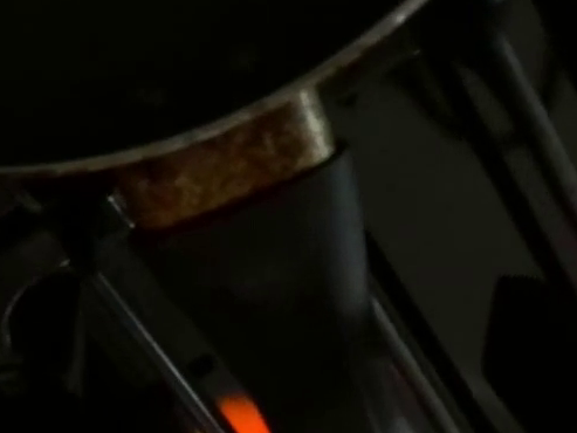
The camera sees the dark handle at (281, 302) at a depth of 16 centimeters.
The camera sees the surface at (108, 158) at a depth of 14 centimeters.
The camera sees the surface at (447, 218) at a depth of 24 centimeters.
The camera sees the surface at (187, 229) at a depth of 15 centimeters.
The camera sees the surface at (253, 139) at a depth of 15 centimeters.
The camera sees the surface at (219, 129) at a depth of 14 centimeters.
